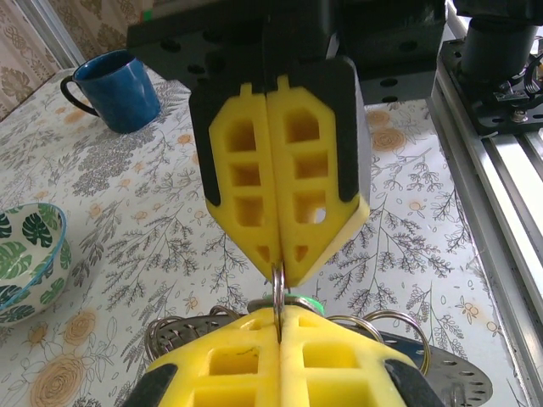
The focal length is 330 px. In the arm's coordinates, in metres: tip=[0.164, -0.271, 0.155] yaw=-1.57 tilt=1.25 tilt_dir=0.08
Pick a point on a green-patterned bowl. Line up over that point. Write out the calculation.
Green-patterned bowl: pixel (35, 249)
Going straight down, the gripper lands: below the image
Gap right in the image ~ -0.269 m
Gap up in the image ~ 0.152 m
Image right, in the arm's axes = (cos(yaw), sin(yaw)) = (cos(-1.57), sin(-1.57)) = (0.001, -1.000)
Image up, in the arm's axes = (-sin(yaw), cos(yaw)) = (1.000, 0.001)
Move = gap right * image right + gap up * image up = -0.269 * (0.001, -1.000) + 0.152 * (1.000, 0.001) = (0.152, 0.269) m
New position = tip + move = (0.164, -0.271) + (0.152, 0.269) = (0.316, -0.002) m
Distance to move = sqrt(0.152**2 + 0.269**2) = 0.309 m
Lined up before the move (within 0.02 m)? 0.309 >= 0.02, so no
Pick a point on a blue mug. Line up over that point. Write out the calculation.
Blue mug: pixel (114, 80)
Going straight down, the gripper lands: below the image
Gap right in the image ~ -0.219 m
Gap up in the image ~ 0.358 m
Image right, in the arm's axes = (cos(yaw), sin(yaw)) = (cos(-1.57), sin(-1.57)) = (0.001, -1.000)
Image up, in the arm's axes = (-sin(yaw), cos(yaw)) = (1.000, 0.001)
Move = gap right * image right + gap up * image up = -0.219 * (0.001, -1.000) + 0.358 * (1.000, 0.001) = (0.358, 0.219) m
New position = tip + move = (0.164, -0.271) + (0.358, 0.219) = (0.522, -0.052) m
Distance to move = sqrt(0.358**2 + 0.219**2) = 0.420 m
Lined up before the move (within 0.02 m)? 0.420 >= 0.02, so no
